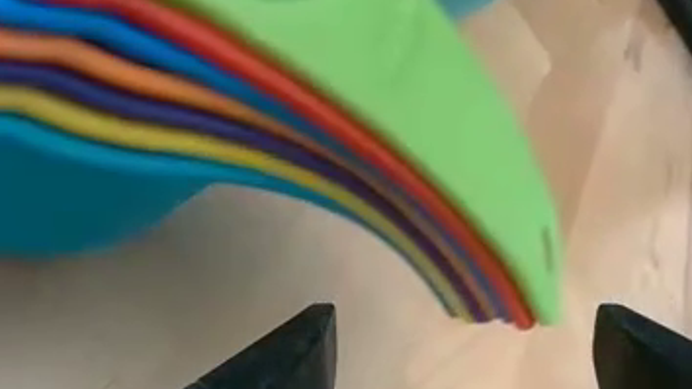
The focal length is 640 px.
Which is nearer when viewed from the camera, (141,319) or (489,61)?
(141,319)

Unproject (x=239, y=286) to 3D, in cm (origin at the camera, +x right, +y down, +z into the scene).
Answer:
(-2.5, 2.2, 15.5)

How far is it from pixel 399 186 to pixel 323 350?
0.091 ft

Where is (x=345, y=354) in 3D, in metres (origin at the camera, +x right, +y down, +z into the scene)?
(0.000, 0.043, 0.167)

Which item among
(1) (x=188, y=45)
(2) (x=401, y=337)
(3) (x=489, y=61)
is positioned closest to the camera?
(1) (x=188, y=45)

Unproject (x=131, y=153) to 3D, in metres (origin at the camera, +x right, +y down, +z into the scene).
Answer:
(-0.027, -0.005, 0.084)

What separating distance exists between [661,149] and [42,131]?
41.3cm

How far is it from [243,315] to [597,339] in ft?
0.272

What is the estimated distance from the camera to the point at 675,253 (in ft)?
1.146

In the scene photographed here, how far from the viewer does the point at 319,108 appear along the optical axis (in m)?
0.088

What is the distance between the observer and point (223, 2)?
0.077 metres

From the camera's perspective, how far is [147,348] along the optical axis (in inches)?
5.27

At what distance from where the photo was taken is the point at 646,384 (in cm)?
8.2

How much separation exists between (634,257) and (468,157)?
244 mm

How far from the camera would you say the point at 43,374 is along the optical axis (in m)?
0.119

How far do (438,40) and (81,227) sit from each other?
67 millimetres

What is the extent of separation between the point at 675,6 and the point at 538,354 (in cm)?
48.9

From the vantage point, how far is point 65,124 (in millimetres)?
78

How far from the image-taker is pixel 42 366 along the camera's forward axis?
0.119m

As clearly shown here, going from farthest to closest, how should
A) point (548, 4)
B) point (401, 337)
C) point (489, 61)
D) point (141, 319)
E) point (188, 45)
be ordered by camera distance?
point (548, 4) → point (489, 61) → point (401, 337) → point (141, 319) → point (188, 45)

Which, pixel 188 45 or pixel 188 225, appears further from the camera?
pixel 188 225

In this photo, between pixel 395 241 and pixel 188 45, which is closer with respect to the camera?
pixel 188 45

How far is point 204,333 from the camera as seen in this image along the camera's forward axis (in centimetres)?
14.4
